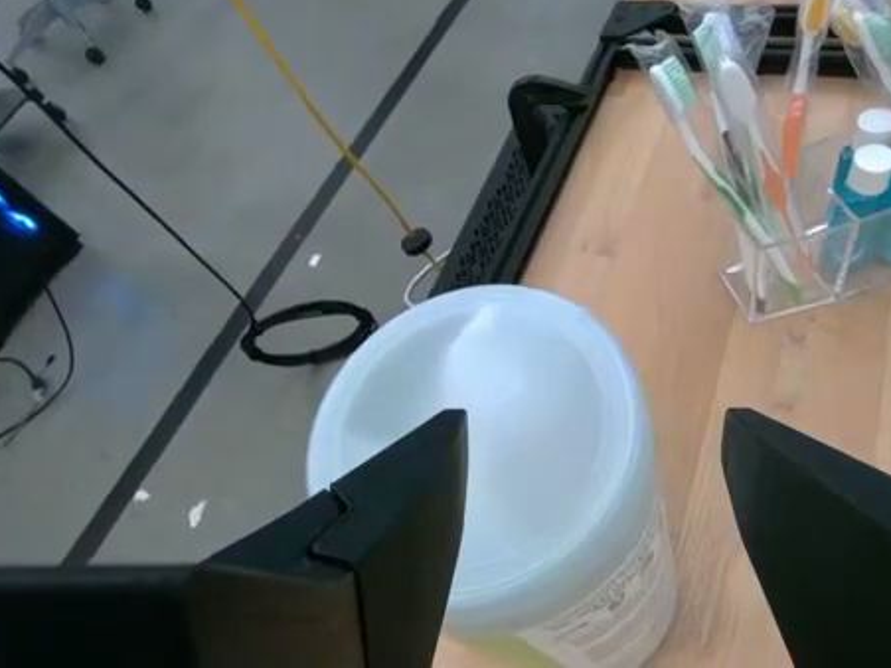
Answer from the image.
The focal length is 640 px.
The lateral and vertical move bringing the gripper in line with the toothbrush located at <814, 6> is 126 millimeters to the right and 93 millimeters up.
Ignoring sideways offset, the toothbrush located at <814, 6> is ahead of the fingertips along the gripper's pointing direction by 245 millimeters.
